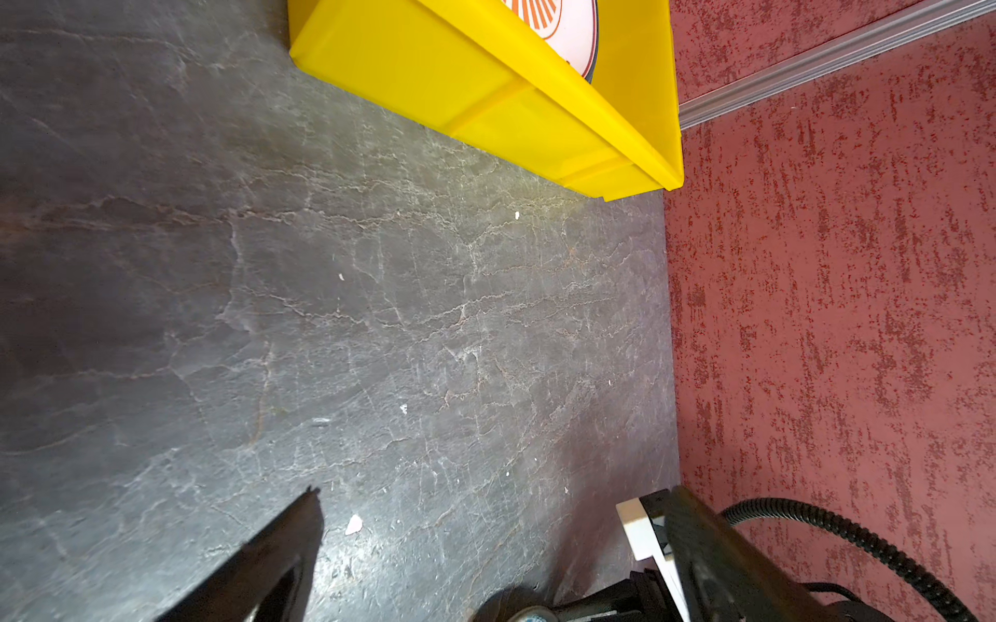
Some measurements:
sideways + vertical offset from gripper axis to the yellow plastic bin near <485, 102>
5mm left, 96mm up

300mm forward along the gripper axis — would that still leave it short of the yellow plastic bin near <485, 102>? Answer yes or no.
No

